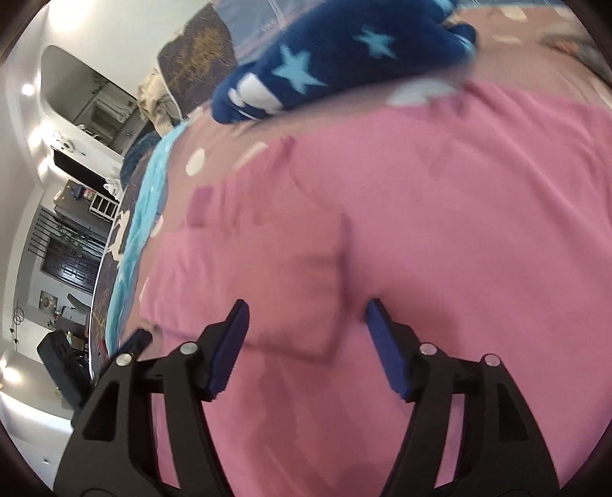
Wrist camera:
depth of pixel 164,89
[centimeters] 85.7
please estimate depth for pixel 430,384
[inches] 2.2
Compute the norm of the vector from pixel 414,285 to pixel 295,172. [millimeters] 133
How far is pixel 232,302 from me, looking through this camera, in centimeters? 16.7
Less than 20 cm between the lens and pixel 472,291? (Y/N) Y
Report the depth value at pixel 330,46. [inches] 5.5
